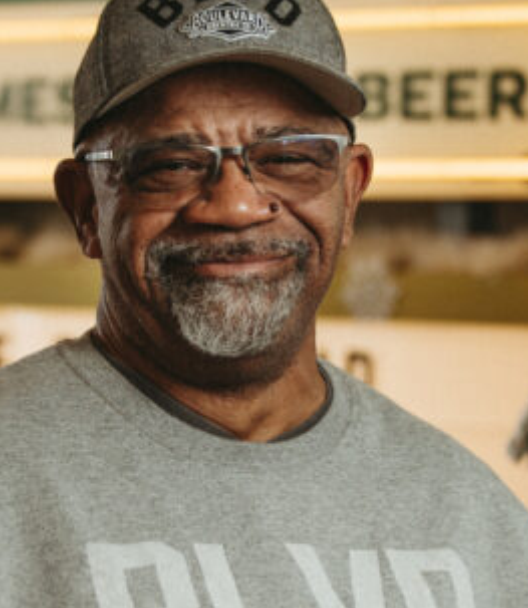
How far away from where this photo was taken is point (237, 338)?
1770mm

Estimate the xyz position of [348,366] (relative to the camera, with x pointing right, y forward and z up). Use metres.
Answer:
(0.18, 3.46, -0.13)

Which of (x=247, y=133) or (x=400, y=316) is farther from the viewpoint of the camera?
(x=400, y=316)

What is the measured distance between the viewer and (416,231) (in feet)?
11.3

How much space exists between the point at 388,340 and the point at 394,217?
0.89 ft

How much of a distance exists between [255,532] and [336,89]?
0.52 metres

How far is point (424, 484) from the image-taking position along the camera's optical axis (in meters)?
1.87

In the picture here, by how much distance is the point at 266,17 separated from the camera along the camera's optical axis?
1.84 meters

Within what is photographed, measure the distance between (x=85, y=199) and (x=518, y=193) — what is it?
1.49 m

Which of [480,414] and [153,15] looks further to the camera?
[480,414]

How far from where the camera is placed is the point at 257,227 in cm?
179

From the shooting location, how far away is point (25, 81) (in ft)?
12.1

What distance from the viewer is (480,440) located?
3.30 metres

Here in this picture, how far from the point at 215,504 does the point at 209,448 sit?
0.07 metres

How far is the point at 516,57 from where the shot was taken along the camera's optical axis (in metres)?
3.21

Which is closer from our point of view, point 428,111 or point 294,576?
point 294,576

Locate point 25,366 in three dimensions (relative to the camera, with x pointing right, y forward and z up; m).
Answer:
(-0.27, 1.83, -0.07)

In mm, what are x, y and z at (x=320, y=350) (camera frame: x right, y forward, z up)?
(120, 3475, -99)

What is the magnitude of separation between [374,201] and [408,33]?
38 cm

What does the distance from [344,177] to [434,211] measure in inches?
61.1

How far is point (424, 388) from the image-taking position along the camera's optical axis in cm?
336
